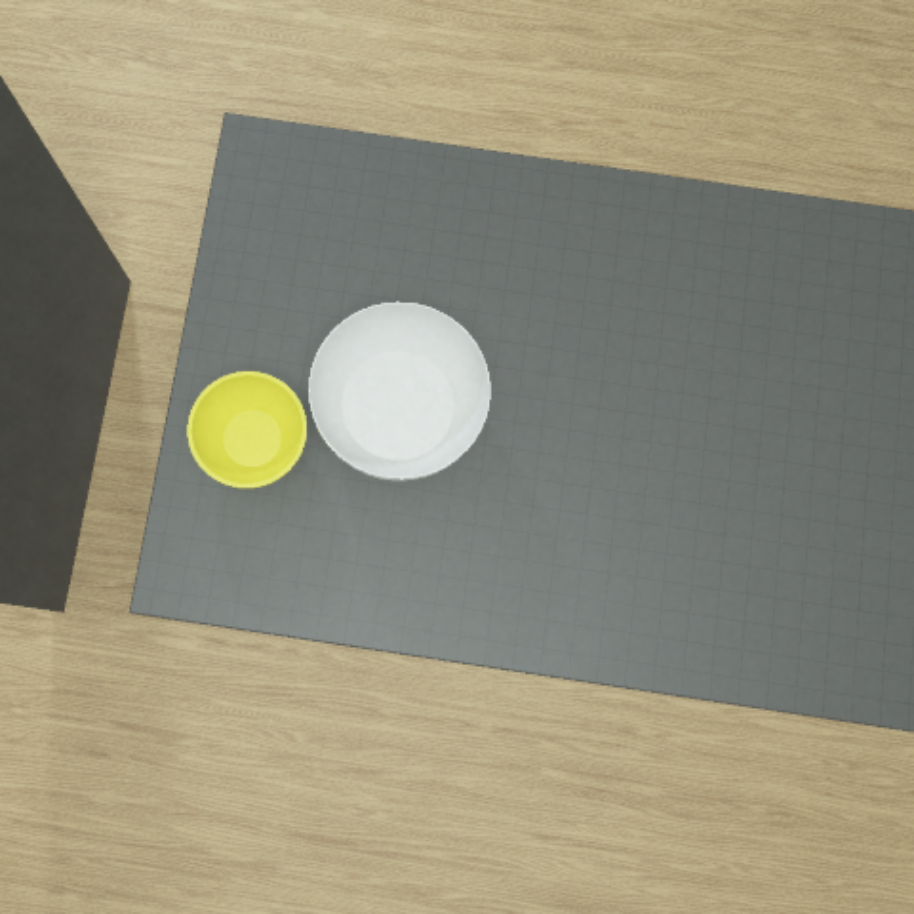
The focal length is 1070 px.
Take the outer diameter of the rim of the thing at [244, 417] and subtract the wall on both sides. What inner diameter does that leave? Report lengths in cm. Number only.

11.3

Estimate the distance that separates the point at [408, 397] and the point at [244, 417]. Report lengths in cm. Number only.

17.7

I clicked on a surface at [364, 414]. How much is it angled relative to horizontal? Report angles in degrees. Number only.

0

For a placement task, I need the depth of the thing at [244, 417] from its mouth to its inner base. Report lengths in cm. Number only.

4.8

